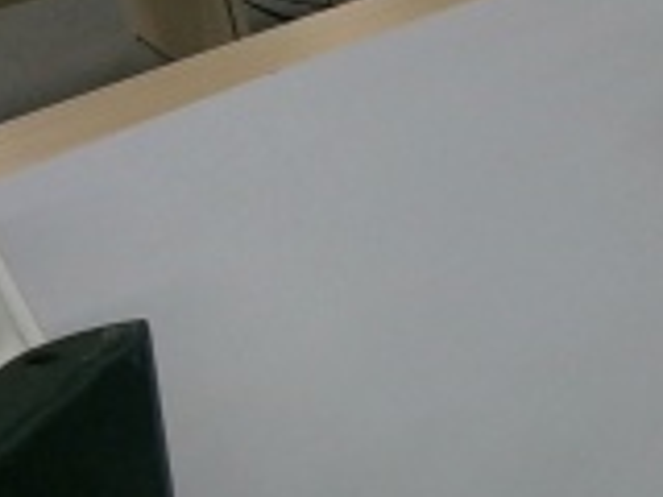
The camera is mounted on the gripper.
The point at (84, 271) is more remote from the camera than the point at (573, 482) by 12.0 cm.
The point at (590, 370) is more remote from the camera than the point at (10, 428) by 19.2 cm.
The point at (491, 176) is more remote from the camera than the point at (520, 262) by 4.9 cm.
